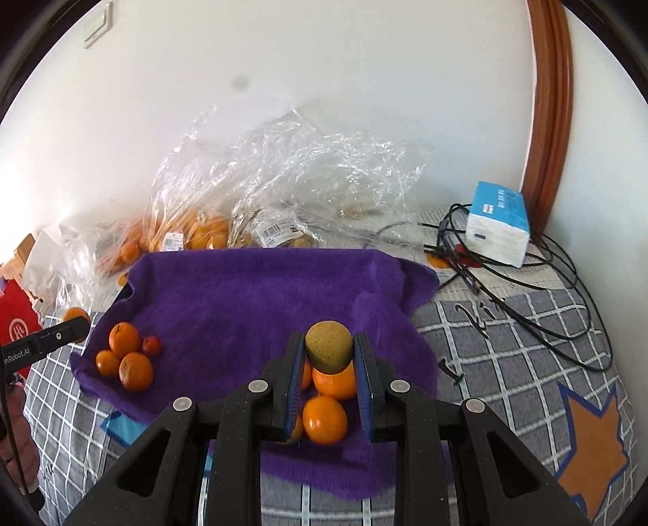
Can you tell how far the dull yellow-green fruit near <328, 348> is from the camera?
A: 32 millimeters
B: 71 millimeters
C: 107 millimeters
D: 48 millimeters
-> C: 107 millimeters
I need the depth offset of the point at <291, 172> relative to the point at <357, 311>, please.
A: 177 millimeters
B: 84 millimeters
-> B: 84 millimeters
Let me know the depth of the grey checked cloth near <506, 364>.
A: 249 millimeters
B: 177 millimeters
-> B: 177 millimeters
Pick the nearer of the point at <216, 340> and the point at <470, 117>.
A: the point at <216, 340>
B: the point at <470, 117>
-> A: the point at <216, 340>
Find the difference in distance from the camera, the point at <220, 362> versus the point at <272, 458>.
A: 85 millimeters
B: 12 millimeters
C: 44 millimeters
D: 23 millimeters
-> A: 85 millimeters
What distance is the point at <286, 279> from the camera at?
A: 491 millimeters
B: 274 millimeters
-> B: 274 millimeters
